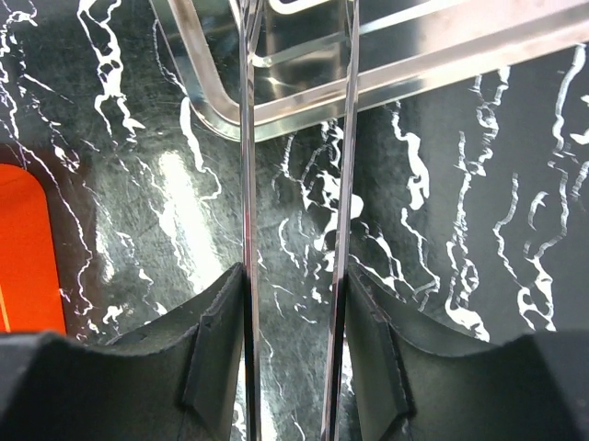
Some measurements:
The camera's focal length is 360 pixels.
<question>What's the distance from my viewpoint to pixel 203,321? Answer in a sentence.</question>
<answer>The depth of pixel 203,321 is 8.7 centimetres.</answer>
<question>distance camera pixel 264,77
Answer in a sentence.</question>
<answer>From the viewpoint of this photo, pixel 264,77 is 21.9 centimetres away.</answer>
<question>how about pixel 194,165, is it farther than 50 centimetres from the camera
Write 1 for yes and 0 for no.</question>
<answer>0</answer>
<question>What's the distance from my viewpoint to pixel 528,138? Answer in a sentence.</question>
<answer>The camera is separated from pixel 528,138 by 23.0 centimetres.</answer>
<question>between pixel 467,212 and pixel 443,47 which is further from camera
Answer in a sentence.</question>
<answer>Between pixel 467,212 and pixel 443,47, the one lying at greater depth is pixel 467,212.</answer>
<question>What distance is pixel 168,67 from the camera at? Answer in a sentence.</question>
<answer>Pixel 168,67 has a depth from the camera of 22.1 centimetres.</answer>
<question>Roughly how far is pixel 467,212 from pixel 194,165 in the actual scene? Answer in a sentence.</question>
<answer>The real-world distance between pixel 467,212 and pixel 194,165 is approximately 19.1 centimetres.</answer>
